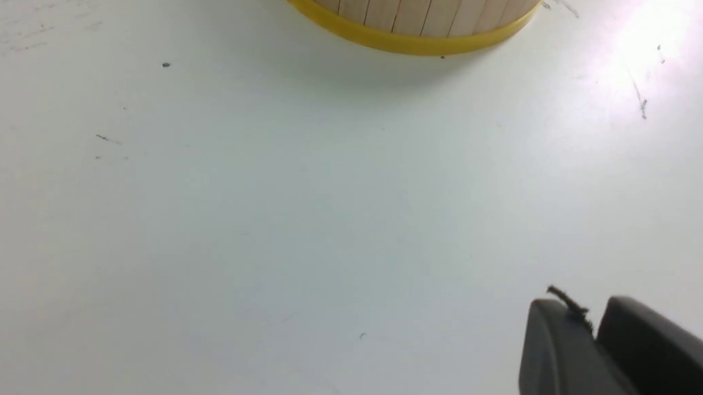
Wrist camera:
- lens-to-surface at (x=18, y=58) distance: 359 millimeters.
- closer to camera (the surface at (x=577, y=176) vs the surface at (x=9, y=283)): The surface at (x=9, y=283).
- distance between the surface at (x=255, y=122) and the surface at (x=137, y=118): 66 millimeters.
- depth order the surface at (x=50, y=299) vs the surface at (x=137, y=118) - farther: The surface at (x=137, y=118).
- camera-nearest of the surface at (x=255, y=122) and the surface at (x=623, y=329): The surface at (x=623, y=329).
